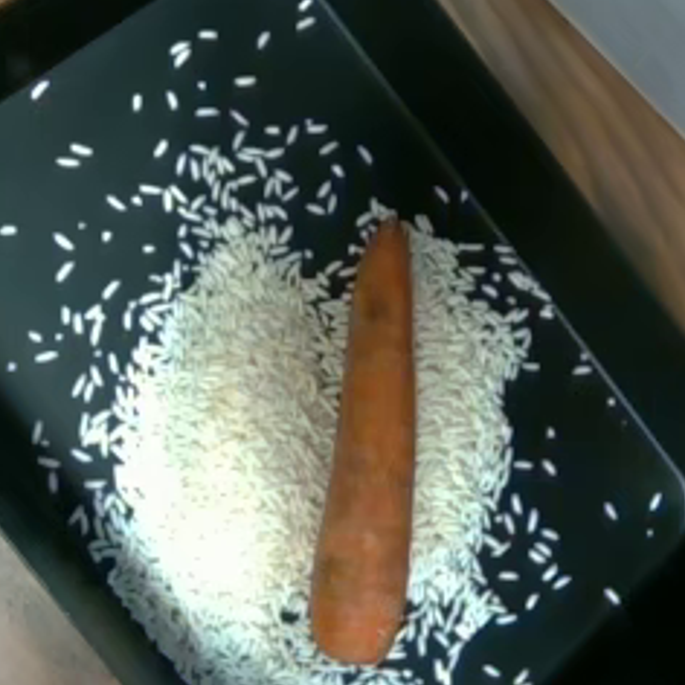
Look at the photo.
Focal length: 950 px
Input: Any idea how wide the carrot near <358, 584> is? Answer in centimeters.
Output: 2.2
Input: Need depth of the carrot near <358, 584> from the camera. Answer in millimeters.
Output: 262
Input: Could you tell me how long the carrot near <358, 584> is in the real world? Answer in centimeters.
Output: 12.7
